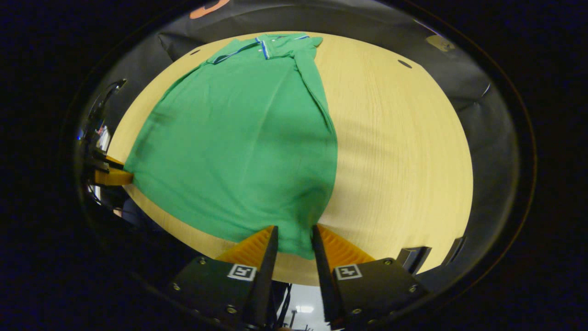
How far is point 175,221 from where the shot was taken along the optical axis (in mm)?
139

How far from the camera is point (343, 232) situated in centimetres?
13.2

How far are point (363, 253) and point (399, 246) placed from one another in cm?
9.0

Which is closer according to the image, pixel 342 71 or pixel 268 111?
pixel 268 111

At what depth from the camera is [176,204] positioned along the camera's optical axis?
5.53 inches

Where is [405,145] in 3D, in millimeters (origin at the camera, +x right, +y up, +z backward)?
(149, 37, -156)

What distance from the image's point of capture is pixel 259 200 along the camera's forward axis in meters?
0.142

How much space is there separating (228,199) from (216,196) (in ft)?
0.051

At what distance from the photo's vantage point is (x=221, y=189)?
144 millimetres

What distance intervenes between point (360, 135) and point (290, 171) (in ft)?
0.317

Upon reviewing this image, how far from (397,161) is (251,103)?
207mm

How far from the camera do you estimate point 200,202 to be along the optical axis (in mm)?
141

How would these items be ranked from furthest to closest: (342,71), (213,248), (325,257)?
1. (342,71)
2. (213,248)
3. (325,257)

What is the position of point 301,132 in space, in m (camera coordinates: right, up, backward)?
(0.008, 0.046, -0.160)

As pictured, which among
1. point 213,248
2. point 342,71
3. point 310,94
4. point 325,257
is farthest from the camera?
point 342,71

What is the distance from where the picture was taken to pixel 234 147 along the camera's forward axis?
15.7 cm

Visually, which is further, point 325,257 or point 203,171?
point 203,171

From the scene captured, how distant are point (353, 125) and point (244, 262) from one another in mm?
191

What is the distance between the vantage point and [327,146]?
154mm

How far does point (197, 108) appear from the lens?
0.181 m

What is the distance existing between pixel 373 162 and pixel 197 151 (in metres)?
0.211

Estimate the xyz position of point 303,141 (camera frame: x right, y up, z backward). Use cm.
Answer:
(1.0, 3.4, -15.6)

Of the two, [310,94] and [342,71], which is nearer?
[310,94]
